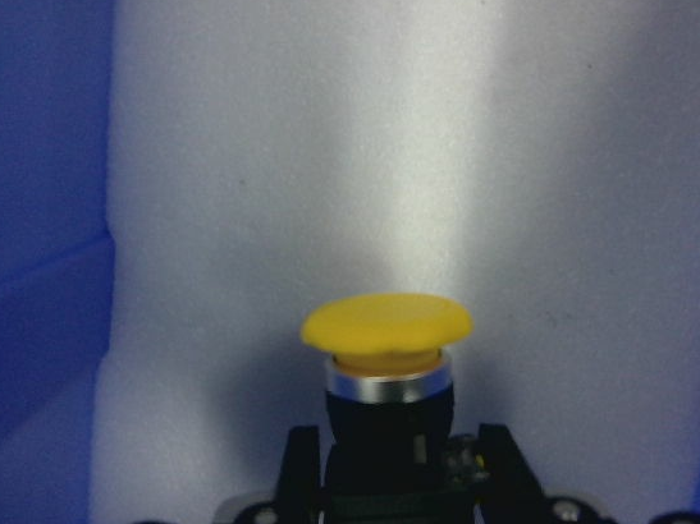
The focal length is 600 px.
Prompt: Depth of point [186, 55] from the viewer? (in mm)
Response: 150 mm.

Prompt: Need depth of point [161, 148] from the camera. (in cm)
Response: 15 cm.

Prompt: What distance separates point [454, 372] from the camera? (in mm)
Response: 168 mm.

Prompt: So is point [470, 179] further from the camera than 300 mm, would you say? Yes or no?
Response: No.

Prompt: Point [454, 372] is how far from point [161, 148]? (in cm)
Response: 10 cm.

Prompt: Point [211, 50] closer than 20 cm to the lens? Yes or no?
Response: Yes.

